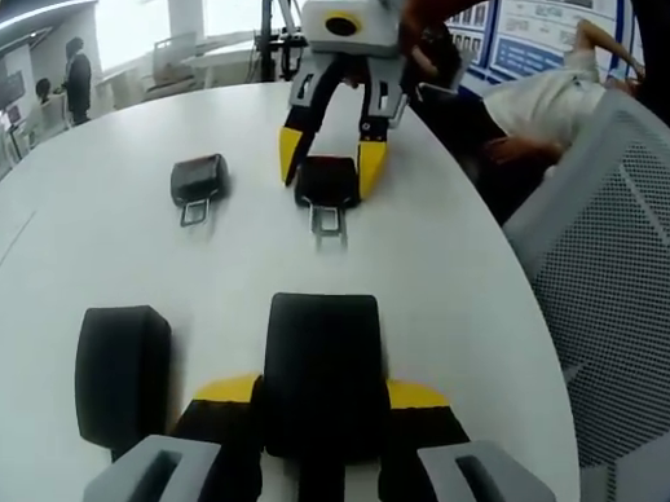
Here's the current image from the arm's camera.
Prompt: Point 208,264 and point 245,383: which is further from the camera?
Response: point 208,264

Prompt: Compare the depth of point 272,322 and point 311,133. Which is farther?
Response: point 311,133

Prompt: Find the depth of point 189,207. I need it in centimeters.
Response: approx. 20.5 centimetres

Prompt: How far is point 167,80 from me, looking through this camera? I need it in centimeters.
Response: approx. 189.7 centimetres

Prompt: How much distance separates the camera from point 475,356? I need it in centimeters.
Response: approx. 13.7 centimetres

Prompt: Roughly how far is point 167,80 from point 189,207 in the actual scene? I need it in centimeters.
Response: approx. 275.5 centimetres

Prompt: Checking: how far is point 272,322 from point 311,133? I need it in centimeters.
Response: approx. 18.1 centimetres

